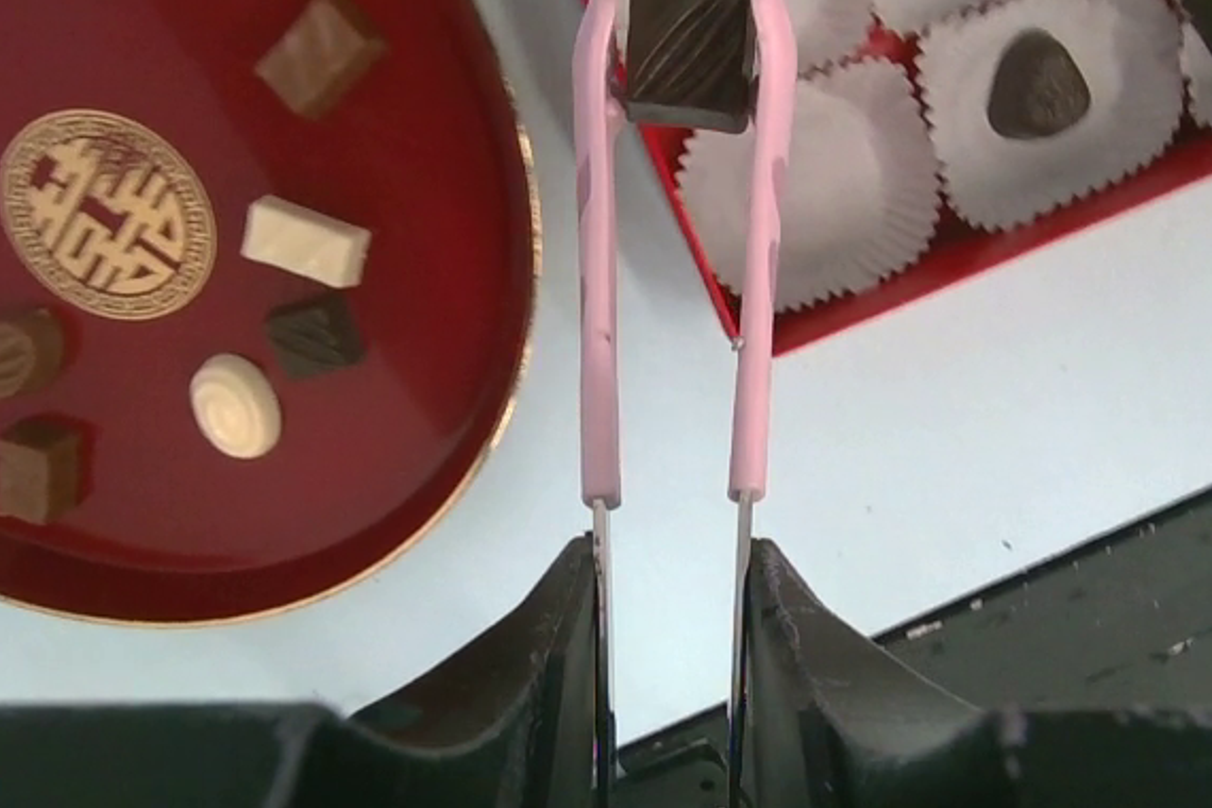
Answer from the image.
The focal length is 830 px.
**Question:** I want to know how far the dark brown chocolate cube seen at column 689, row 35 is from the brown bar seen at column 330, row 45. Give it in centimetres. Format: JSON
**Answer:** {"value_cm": 15.4}

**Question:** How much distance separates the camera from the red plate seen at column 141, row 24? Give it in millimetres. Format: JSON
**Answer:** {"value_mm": 263}

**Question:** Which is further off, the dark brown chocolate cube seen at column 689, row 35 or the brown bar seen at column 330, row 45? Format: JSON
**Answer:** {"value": "brown bar"}

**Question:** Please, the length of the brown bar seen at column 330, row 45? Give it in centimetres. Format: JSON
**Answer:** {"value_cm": 3.6}

